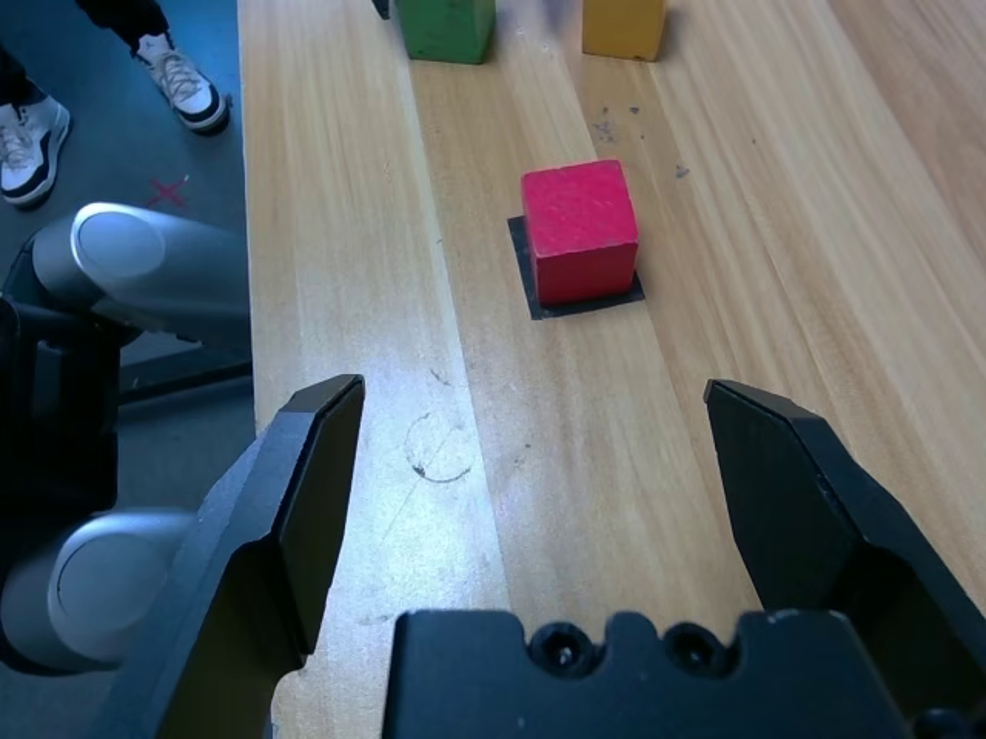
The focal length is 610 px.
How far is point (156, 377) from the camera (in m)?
1.093
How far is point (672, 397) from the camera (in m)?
0.238
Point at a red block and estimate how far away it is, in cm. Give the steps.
Location: (583, 234)
Opposite edges: (572, 167), (593, 298)
Size in the image = √((593 - 572)² + (298 - 167)²) = 133 px
True size ≈ 5.3 cm
Distance = focal length · true size / size in the image = 610 · 5.3 / 133 = 24.3 cm
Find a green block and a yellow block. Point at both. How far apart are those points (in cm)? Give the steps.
Green block: at (442, 30), depth ≈ 30.1 cm
Yellow block: at (624, 30), depth ≈ 29.3 cm
Difference across the image ≈ 9.0 cm
Depth difference = 30.1 - 29.3 = 0.8 cm
Straight-line distance = √(difference across the image² + depth difference²) = √(9.0² + 0.8²) = 9.0 cm
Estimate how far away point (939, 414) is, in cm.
22.4
